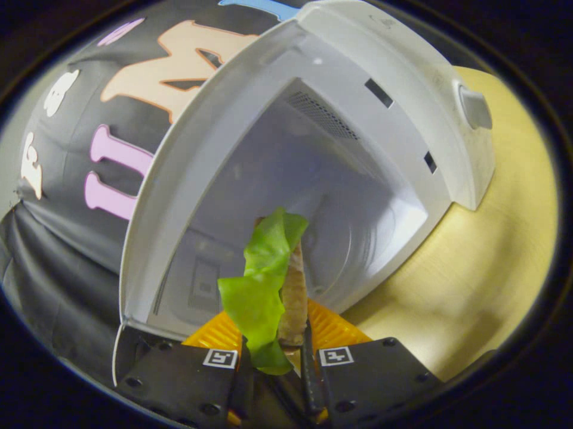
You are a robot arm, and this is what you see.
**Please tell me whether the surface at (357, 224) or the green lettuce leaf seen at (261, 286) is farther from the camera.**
The surface at (357, 224)

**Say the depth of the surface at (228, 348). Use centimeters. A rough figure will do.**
7 cm

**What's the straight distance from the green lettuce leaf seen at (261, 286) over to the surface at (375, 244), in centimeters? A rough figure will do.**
15 cm

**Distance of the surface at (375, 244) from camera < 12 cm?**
No

